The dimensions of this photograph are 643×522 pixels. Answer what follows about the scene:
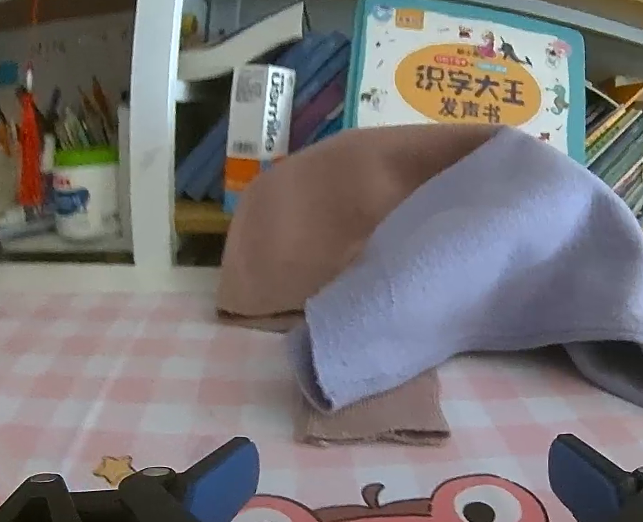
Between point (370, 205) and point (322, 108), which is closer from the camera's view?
point (370, 205)

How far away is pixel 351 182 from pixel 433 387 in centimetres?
16.4

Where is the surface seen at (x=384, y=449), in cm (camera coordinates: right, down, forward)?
(2.8, 8.8, 23.0)

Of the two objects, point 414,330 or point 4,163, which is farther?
point 4,163

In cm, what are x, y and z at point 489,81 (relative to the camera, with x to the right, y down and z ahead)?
(15.7, -17.9, 46.3)

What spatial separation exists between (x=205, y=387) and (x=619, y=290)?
254mm

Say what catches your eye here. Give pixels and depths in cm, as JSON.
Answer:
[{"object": "lavender garment", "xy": [494, 270], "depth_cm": 28.5}]

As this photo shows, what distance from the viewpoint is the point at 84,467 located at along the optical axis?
20.5 centimetres

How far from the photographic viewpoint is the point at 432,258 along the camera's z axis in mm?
271

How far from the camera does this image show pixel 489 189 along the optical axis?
301mm

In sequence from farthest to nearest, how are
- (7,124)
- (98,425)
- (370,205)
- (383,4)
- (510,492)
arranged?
(7,124)
(383,4)
(370,205)
(98,425)
(510,492)

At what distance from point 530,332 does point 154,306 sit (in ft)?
0.90

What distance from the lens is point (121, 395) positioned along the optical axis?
265mm

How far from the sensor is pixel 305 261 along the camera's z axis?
363mm

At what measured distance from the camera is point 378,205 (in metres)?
0.36

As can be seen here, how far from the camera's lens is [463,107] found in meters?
0.46

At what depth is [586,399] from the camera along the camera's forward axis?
0.892ft

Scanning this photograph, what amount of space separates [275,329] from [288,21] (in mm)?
295
